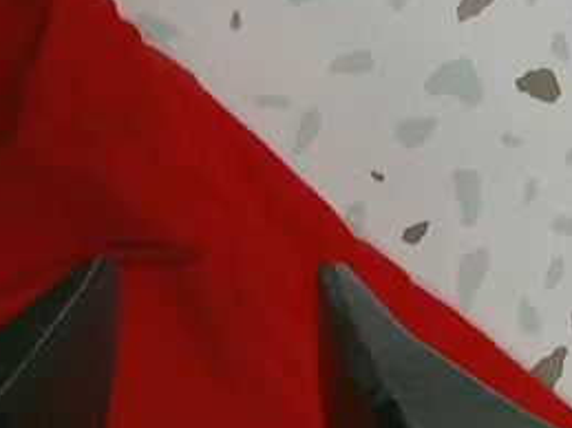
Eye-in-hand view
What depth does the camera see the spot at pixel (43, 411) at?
Its depth is about 3.7 inches.
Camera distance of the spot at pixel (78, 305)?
4.7 inches from the camera.
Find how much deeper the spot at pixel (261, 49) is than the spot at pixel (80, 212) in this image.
The spot at pixel (261, 49) is 1.3 inches farther back.
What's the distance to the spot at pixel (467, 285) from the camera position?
The camera is 11.1 inches from the spot at pixel (467, 285).
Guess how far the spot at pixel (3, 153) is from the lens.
7.8 inches or so.
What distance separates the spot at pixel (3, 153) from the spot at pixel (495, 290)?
Around 6.6 inches, point to point.
